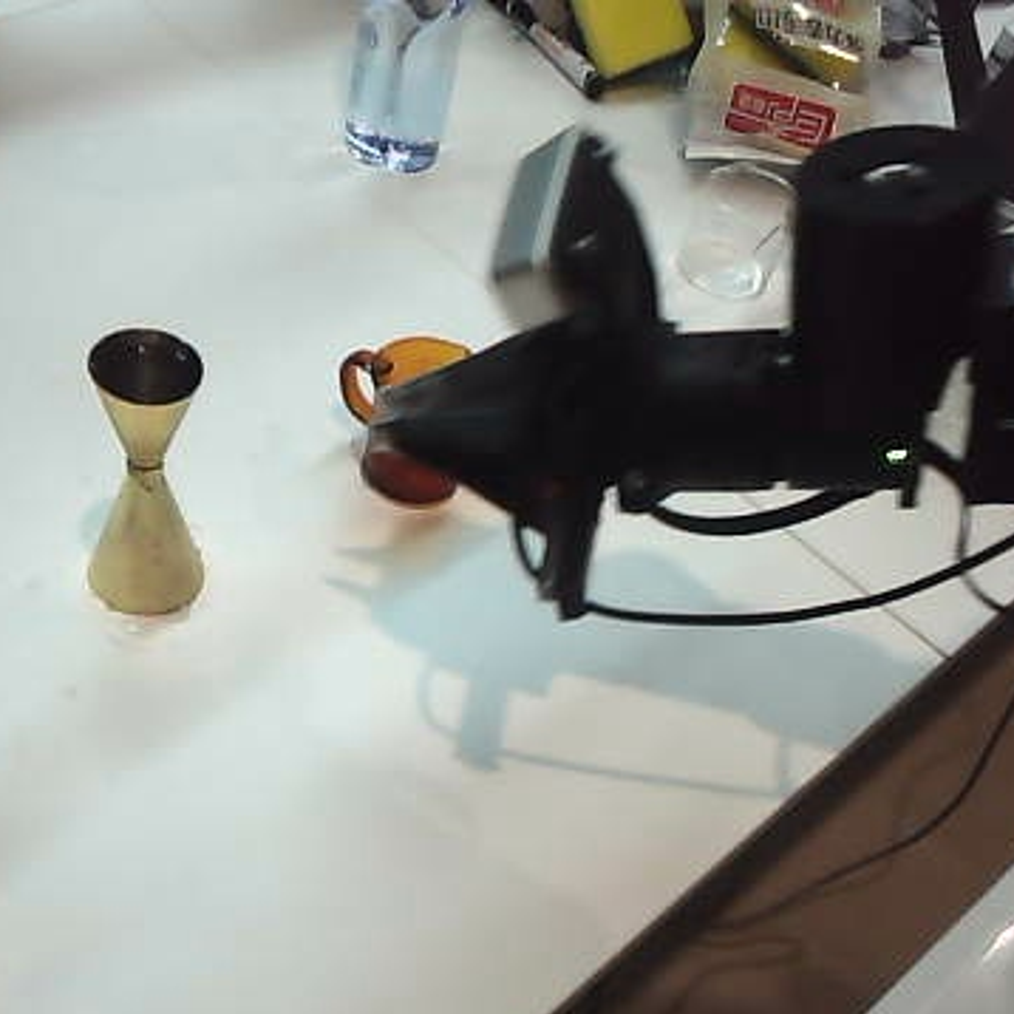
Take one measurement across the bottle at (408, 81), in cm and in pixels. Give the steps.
Actual span ~ 6.0 cm
Endpoints: (353, 74), (451, 88)
Span in pixels = sqrt((451 - 353)**2 + (88 - 74)**2) = 99 px
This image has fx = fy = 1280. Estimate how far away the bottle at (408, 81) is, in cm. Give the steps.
Depth = focal length * actual span / span in pixels = 1280 * 6.0 / 99 = 77.6 cm
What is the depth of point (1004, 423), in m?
0.42
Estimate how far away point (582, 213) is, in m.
0.41
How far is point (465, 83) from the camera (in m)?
0.89
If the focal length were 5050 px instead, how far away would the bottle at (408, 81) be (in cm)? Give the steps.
Depth = focal length * actual span / span in pixels = 5050 * 6.0 / 99 = 306.1 cm
